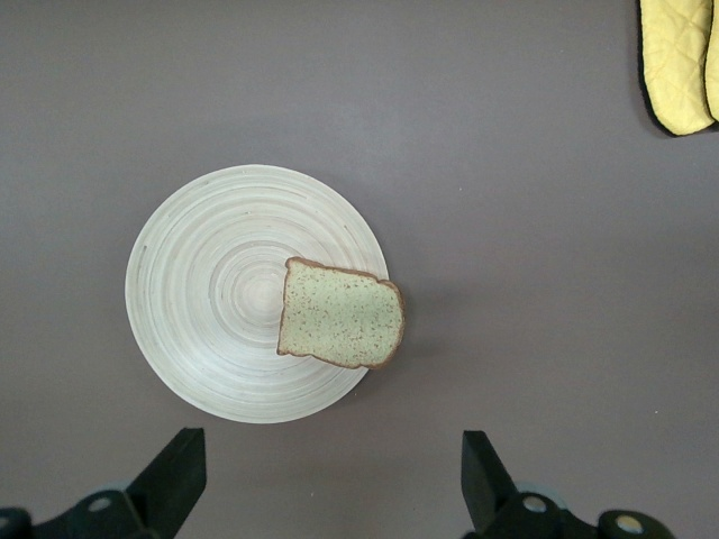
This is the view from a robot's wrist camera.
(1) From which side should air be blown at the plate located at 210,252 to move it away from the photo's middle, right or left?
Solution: Right
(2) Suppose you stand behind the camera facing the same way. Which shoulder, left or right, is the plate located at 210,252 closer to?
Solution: Left
